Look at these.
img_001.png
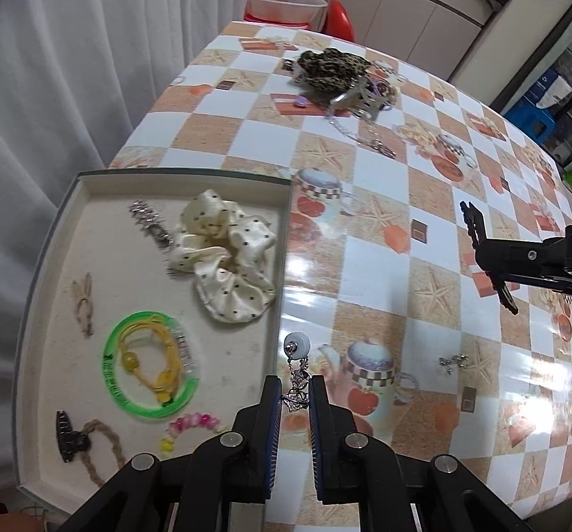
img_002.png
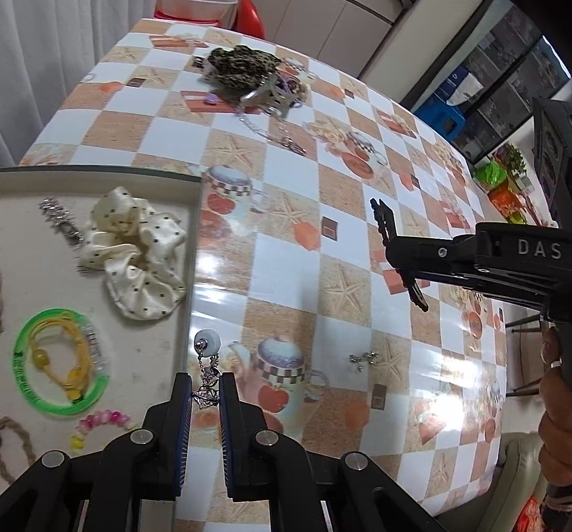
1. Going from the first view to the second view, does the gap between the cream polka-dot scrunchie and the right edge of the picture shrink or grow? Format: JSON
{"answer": "grow"}
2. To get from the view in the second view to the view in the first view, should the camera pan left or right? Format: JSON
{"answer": "left"}
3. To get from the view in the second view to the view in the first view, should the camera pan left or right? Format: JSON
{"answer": "left"}
